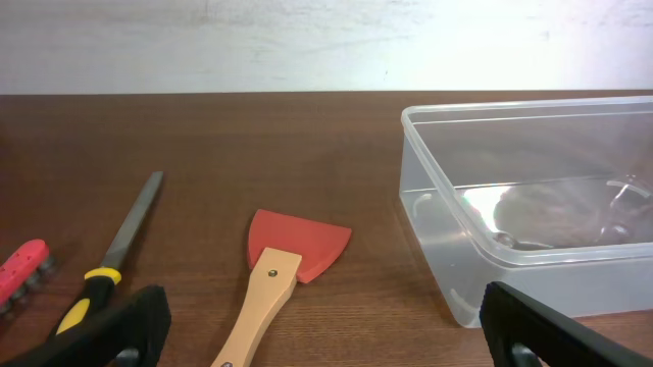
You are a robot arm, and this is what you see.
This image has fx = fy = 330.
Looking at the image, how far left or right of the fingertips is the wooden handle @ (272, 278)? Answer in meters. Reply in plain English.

0.04 metres to the left or so.

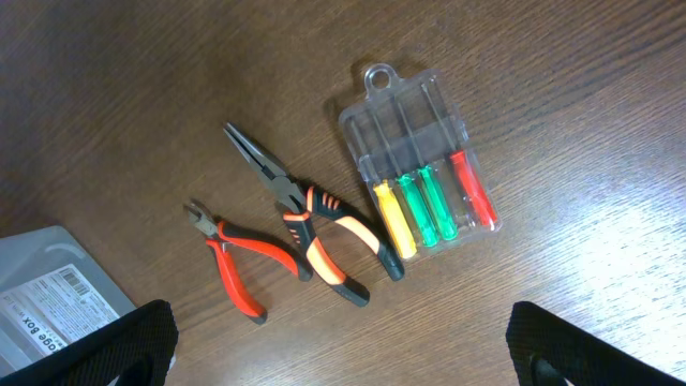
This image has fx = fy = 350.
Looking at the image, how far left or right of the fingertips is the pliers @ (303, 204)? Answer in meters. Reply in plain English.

0.03 metres to the left or so.

